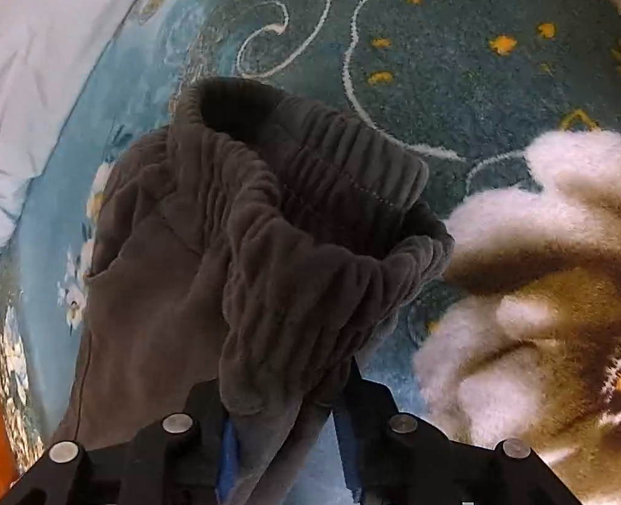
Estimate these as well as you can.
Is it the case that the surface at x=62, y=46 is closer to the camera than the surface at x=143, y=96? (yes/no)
no
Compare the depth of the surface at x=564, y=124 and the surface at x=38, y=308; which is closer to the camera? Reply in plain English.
Going with the surface at x=564, y=124.
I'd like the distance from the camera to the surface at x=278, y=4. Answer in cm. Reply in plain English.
The surface at x=278, y=4 sits about 18.5 cm away.
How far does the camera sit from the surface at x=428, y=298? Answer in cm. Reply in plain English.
The depth is 13.3 cm.
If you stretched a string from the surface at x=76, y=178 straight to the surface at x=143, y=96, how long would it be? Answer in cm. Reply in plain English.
It's about 15.1 cm.
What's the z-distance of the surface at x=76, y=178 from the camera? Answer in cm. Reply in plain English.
The camera is 35.0 cm from the surface at x=76, y=178.
